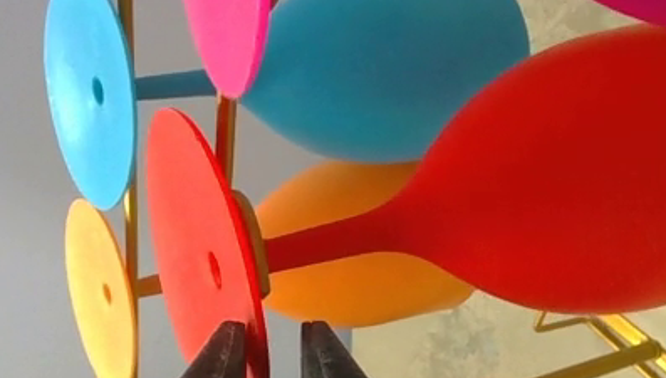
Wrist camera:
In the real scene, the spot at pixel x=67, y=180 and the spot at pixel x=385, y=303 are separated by 18.1 inches, point to point.
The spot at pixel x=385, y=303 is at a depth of 12.2 inches.
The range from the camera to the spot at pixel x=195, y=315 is 6.8 inches.
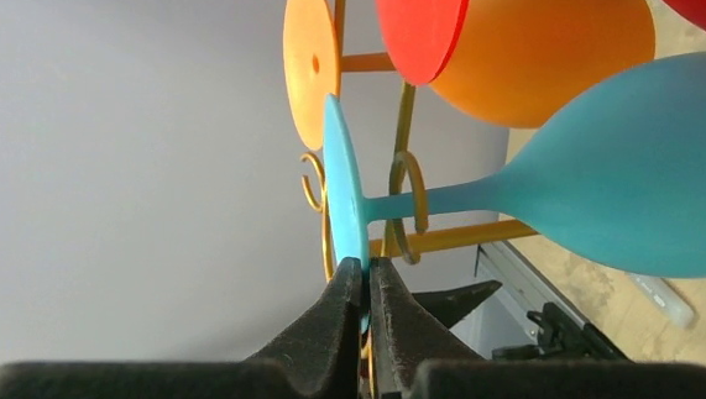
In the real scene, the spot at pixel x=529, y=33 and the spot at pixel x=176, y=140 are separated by 20.5 inches, point to point.
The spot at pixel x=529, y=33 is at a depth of 9.8 inches.
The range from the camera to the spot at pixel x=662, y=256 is 5.6 inches.
